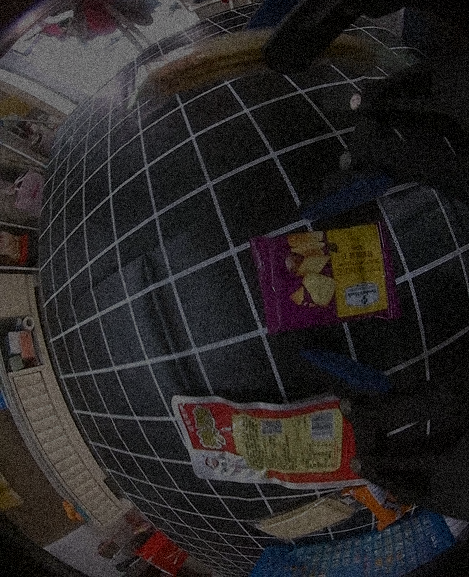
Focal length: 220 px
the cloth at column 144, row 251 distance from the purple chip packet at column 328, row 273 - 4.8 inches
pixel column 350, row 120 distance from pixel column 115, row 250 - 7.8 inches
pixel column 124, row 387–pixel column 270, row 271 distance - 6.1 inches
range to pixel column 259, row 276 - 4.6 inches
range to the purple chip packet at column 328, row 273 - 4.2 inches
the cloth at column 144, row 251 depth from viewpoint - 5.7 inches
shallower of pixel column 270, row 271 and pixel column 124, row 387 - pixel column 270, row 271
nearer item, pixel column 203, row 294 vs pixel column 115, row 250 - pixel column 203, row 294
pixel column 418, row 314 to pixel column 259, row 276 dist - 3.7 inches
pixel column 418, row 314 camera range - 3.7 inches
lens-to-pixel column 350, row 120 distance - 4.0 inches
